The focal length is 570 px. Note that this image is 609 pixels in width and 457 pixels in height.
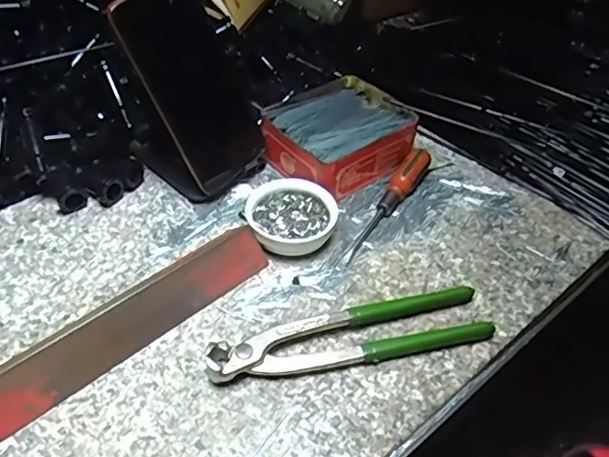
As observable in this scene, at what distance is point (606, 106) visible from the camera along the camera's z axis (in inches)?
21.59

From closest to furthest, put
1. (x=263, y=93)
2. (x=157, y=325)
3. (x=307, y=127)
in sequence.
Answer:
(x=157, y=325), (x=307, y=127), (x=263, y=93)

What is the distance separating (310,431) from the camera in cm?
35.2

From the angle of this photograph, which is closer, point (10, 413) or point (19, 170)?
point (10, 413)

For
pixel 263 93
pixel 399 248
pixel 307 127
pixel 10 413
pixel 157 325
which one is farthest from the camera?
pixel 263 93

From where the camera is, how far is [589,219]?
50.2 centimetres

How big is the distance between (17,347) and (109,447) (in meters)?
0.103

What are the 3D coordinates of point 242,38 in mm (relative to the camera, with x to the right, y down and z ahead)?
(-65, -199, 588)

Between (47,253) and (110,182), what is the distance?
0.077 meters

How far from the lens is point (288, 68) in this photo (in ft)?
2.064

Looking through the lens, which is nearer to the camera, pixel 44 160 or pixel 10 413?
pixel 10 413

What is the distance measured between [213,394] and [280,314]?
7.7cm

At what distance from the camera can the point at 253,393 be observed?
1.211 ft

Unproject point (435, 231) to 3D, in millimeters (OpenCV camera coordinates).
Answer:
(112, 3, 486)

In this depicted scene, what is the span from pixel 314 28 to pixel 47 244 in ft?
1.448

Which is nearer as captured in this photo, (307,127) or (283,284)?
(283,284)

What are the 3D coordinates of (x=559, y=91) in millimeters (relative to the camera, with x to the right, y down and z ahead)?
(246, -132, 549)

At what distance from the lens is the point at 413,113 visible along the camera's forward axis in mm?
530

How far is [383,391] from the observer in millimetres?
375

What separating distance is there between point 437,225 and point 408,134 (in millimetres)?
90

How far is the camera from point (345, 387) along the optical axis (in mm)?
376

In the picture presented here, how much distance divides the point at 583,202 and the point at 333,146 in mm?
230

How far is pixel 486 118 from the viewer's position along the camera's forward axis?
55.2 cm
